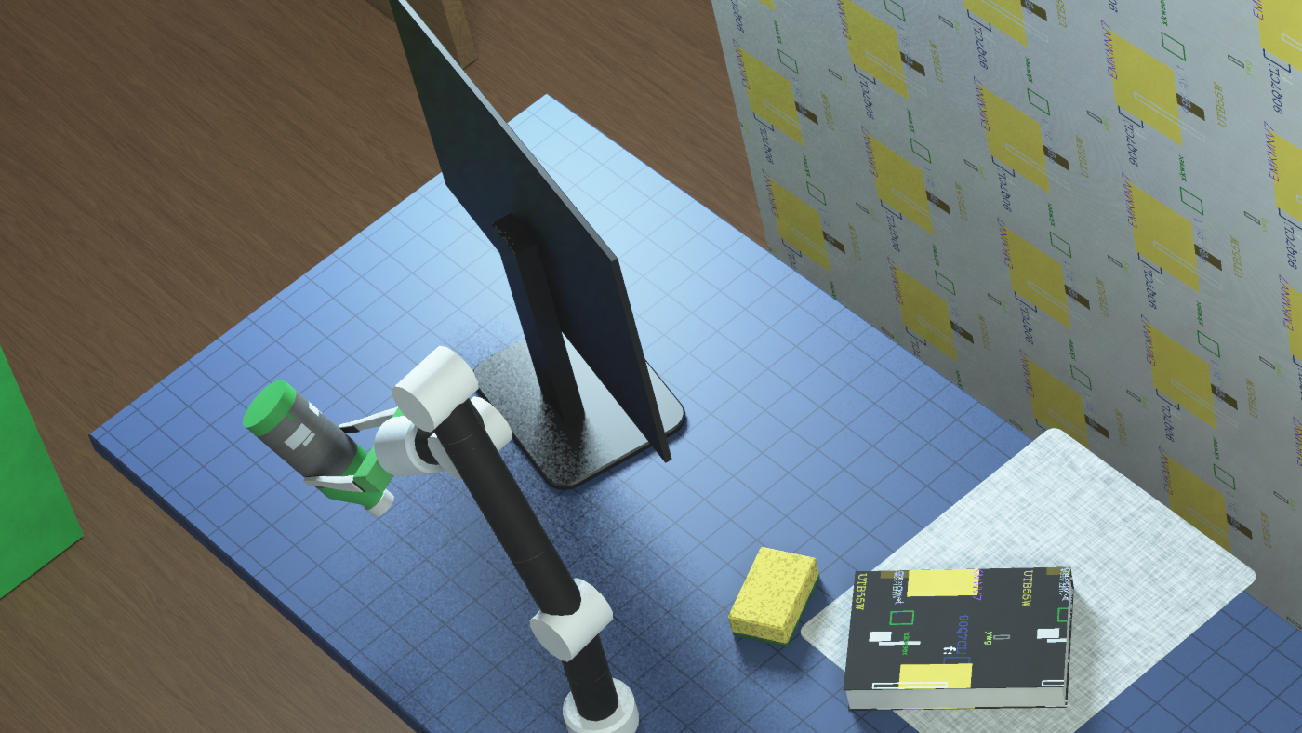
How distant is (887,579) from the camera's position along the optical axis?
4325 millimetres

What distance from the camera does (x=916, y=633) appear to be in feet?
14.020

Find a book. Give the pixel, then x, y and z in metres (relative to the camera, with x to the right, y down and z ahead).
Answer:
(960,639), at (0.311, 0.274, 4.258)

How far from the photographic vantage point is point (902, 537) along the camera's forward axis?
4403 mm

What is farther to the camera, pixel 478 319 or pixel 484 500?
pixel 478 319

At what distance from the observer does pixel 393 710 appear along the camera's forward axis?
439.8 cm

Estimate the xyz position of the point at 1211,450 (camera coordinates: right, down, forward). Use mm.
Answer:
(629, 94, 4754)

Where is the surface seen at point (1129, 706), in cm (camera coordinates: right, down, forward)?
(47.6, 33.8, 421.1)

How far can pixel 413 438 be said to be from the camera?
13.680 ft

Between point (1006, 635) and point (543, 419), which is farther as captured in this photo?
point (543, 419)

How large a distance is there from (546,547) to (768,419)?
0.491 meters

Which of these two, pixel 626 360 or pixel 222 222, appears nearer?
pixel 626 360

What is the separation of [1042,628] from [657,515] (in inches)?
18.19

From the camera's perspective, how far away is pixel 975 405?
4.504m

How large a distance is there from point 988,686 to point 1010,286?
2.641 ft

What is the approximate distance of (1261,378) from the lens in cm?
455.2

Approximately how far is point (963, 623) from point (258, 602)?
1.574 metres

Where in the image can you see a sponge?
(774, 596)

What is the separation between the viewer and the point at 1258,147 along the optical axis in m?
4.252
